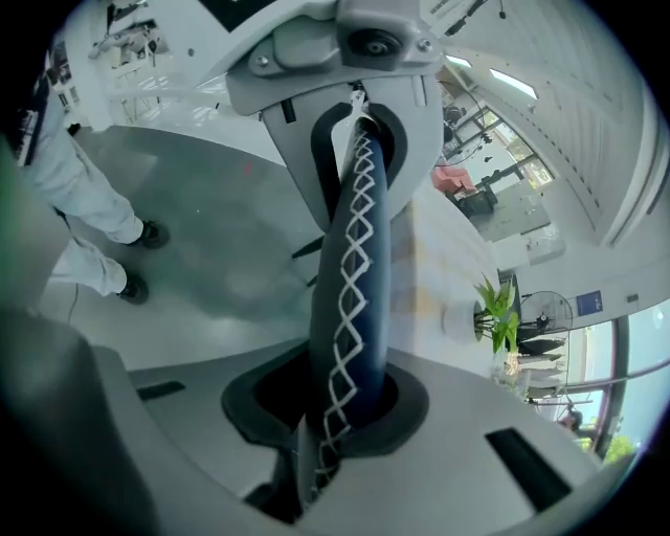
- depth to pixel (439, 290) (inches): 8.0
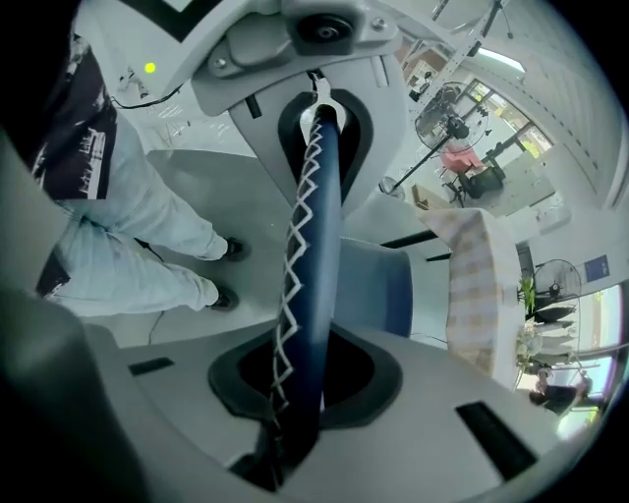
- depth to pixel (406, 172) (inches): 82.5
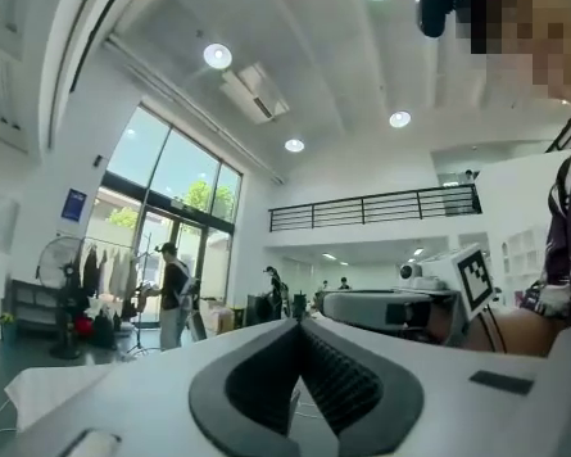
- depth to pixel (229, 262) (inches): 210.4
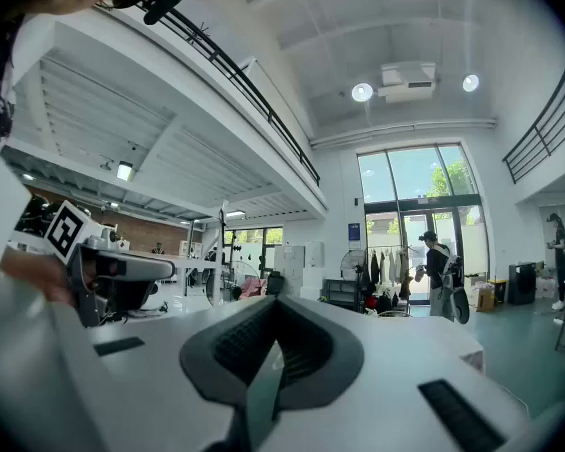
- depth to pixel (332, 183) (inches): 173.2
